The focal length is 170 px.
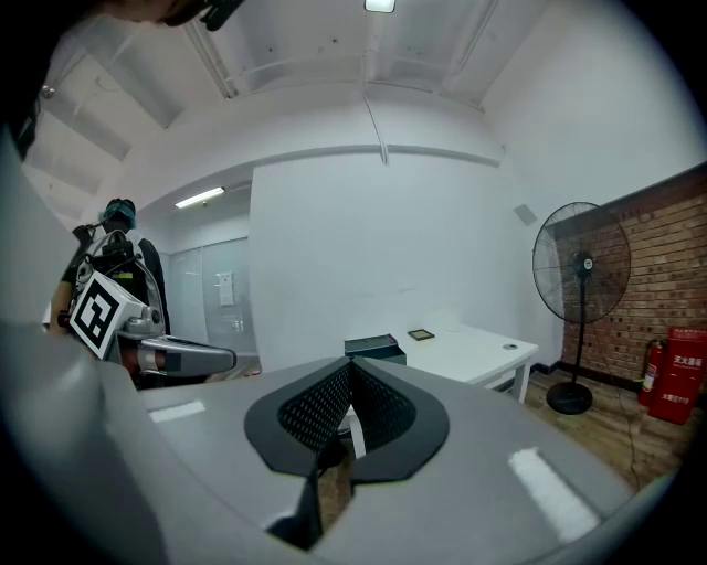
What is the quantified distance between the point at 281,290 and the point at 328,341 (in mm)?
434

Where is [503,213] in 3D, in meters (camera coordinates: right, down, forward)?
(1.303, -0.581, 1.124)

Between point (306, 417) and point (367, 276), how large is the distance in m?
0.973

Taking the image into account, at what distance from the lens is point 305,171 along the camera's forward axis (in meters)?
1.062

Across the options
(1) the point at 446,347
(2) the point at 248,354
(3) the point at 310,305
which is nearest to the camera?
(1) the point at 446,347

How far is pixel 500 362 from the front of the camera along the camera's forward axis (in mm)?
464

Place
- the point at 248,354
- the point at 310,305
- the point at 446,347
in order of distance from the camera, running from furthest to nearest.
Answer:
the point at 248,354, the point at 310,305, the point at 446,347

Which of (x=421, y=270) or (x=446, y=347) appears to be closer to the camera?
(x=446, y=347)

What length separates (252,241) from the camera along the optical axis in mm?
1012

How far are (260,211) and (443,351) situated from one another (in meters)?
1.387

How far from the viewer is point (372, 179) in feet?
3.539

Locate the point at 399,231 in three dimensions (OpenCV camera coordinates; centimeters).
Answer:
(29.3, -31.9, 105.8)

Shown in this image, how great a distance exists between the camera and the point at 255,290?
0.989 m

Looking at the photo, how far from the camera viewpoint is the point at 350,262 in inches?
40.50

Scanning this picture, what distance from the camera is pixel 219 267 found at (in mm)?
2577

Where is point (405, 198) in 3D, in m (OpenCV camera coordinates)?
(0.359, -0.574, 1.080)

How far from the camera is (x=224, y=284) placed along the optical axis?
2558mm

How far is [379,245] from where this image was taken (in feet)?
3.426

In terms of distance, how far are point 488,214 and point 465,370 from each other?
1279mm

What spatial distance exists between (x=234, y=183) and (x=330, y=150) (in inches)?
36.72

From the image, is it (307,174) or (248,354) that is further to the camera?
(248,354)

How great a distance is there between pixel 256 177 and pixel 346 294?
1.114 metres
